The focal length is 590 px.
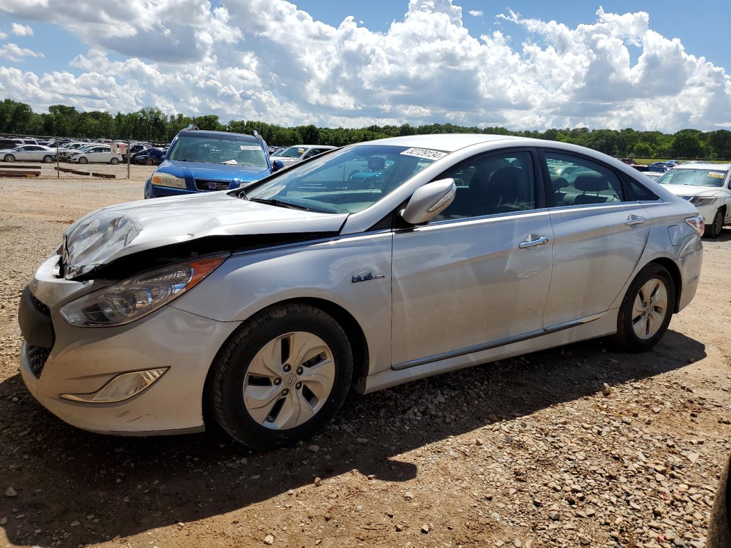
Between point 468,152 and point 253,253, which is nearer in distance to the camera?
point 253,253

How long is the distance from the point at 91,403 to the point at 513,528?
6.43ft

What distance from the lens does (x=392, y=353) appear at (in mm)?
3289

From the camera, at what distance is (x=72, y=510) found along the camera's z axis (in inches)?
99.0

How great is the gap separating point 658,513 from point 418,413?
1362 mm

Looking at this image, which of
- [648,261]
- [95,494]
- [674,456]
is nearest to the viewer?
[95,494]

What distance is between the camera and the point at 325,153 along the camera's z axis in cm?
449

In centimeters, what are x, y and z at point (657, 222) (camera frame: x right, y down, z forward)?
(228, -40, 459)

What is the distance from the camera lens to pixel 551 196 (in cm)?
403

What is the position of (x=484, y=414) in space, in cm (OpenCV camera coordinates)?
(73, 87, 362)

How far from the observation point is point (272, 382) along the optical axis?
2.92 m

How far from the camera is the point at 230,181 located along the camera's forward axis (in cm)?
907

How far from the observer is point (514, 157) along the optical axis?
3.93 meters

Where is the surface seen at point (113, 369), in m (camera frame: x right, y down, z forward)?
(-1.11, 0.42, 2.60)

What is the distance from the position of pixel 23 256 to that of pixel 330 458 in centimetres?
581

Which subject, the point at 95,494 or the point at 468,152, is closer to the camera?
the point at 95,494

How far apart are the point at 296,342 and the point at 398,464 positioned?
82cm

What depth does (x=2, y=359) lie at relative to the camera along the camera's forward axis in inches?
156

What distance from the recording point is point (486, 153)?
3770 mm

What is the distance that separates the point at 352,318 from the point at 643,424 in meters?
1.96

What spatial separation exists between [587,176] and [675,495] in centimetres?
235

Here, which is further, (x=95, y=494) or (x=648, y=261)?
(x=648, y=261)

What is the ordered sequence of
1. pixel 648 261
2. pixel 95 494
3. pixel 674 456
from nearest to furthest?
1. pixel 95 494
2. pixel 674 456
3. pixel 648 261
